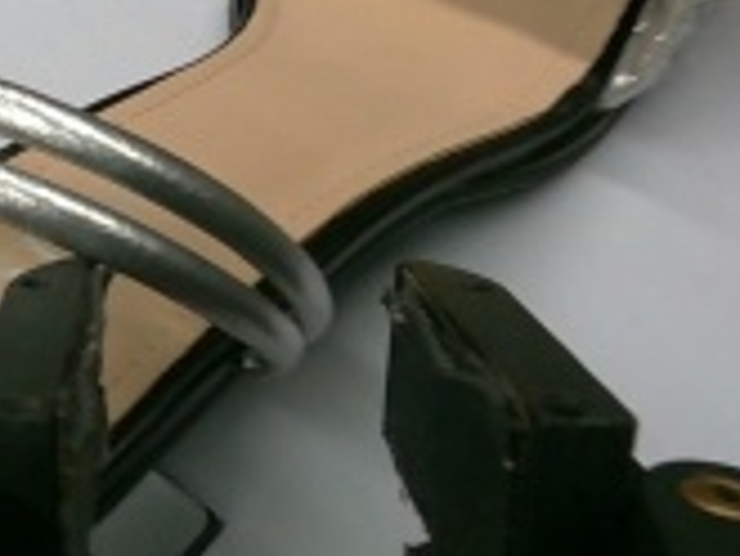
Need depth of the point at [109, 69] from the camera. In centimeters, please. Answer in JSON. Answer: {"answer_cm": 20.5}
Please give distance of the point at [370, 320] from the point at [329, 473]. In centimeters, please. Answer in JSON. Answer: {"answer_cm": 2.9}
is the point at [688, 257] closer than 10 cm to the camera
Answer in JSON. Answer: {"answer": false}
